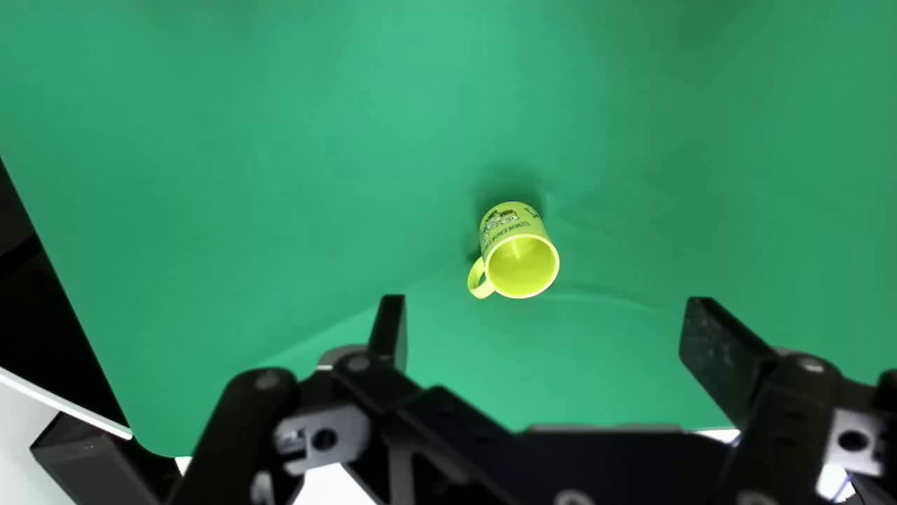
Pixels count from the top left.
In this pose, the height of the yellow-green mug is 9.7 centimetres.
